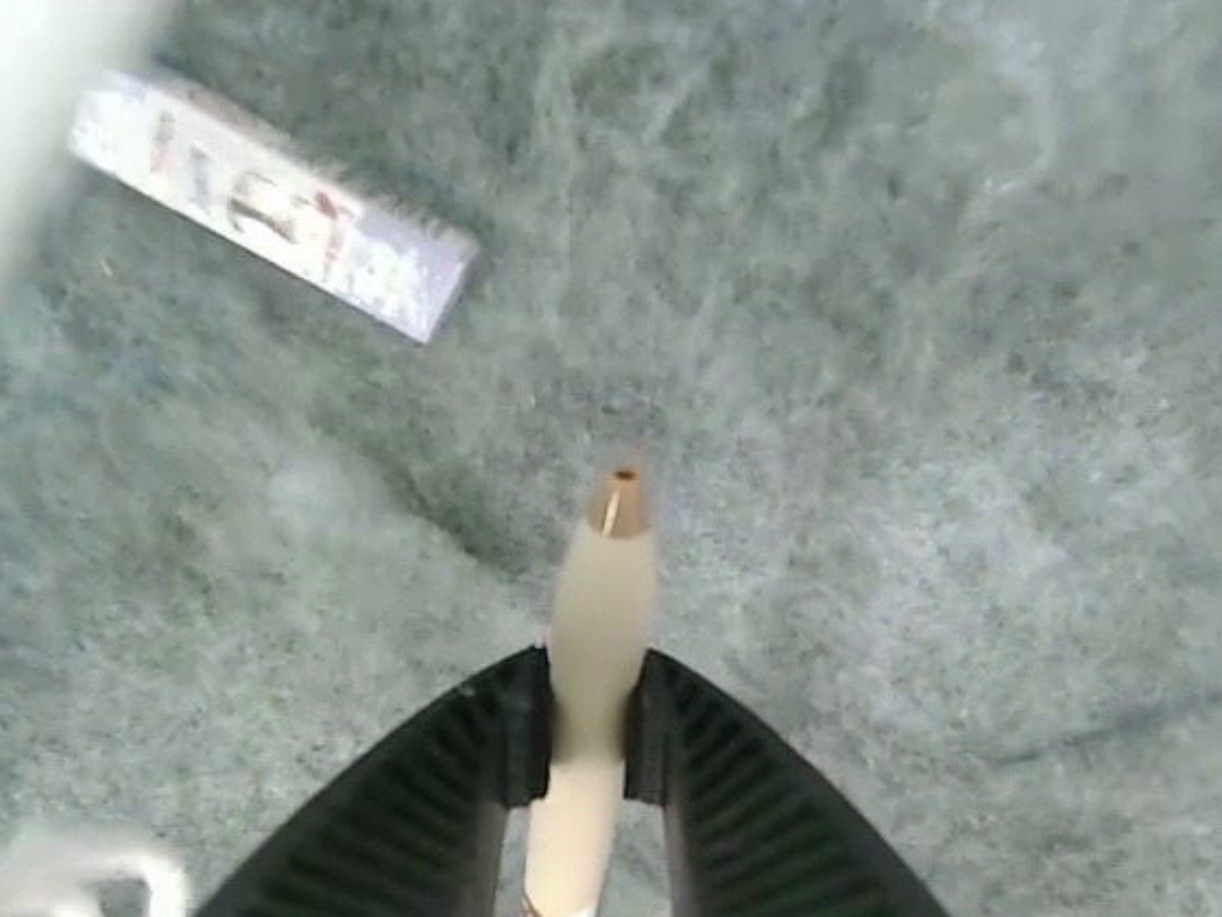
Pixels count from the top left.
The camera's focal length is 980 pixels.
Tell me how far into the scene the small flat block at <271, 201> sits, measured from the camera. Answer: 6.2 inches
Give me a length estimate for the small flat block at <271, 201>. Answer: 2.6 inches
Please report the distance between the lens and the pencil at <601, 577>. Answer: 4.6 inches
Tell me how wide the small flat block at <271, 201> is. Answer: 0.7 inches
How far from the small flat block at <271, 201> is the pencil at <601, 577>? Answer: 3.5 inches
